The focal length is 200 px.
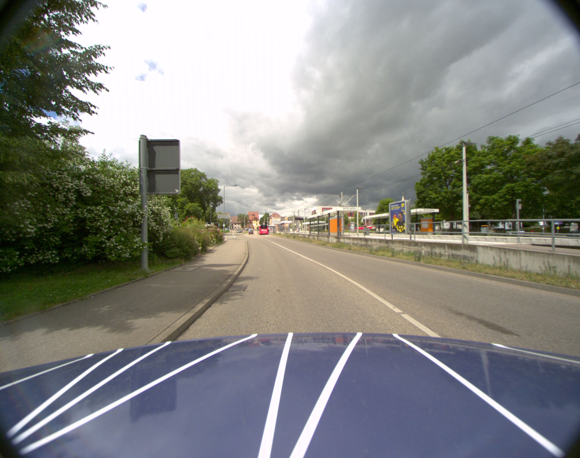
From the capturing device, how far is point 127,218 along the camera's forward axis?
651 cm

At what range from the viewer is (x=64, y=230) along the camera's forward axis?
6.05m

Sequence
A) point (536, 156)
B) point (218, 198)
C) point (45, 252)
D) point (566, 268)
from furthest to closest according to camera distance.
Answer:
point (218, 198) > point (536, 156) > point (45, 252) > point (566, 268)

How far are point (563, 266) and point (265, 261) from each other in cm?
1048

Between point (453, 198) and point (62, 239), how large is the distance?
35.9 meters

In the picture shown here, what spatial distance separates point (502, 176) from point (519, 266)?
2239cm

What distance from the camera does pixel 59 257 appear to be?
6.84m

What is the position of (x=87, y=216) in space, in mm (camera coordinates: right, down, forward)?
(-6713, -499, 6713)

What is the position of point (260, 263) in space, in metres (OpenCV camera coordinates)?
(-1.62, 1.67, 10.74)

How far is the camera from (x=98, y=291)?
515 centimetres

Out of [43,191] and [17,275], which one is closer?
[43,191]

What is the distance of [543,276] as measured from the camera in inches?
221

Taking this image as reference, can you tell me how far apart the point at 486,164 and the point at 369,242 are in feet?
66.1

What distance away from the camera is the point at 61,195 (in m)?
5.49

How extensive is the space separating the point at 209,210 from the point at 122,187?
64.2 m

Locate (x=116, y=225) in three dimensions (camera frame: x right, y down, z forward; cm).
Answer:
(-570, -18, 663)

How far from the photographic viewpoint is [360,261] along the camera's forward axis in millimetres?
10409

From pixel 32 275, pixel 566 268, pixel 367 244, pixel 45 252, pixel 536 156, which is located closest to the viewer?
pixel 566 268

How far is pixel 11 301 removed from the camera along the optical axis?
439 cm

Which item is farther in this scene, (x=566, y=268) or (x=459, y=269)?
(x=459, y=269)

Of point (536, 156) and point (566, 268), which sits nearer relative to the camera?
point (566, 268)

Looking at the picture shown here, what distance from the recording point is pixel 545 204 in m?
21.2

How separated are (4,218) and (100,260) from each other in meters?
2.94
